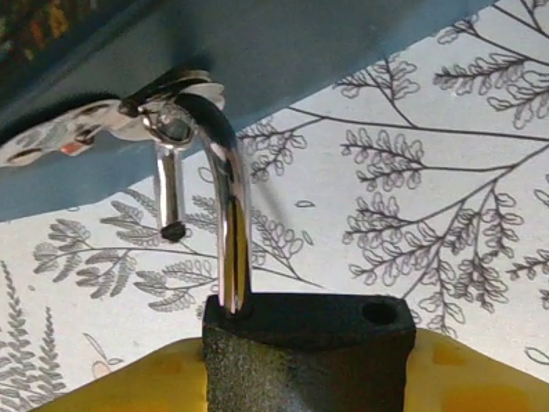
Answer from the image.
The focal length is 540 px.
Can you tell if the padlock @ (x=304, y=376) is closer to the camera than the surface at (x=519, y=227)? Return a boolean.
true
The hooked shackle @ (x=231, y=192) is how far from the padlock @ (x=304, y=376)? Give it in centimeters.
3
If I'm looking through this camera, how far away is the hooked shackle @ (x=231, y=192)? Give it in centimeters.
8
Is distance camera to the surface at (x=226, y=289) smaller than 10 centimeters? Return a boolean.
true
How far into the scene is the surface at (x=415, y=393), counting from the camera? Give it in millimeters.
75
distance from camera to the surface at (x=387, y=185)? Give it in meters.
0.12
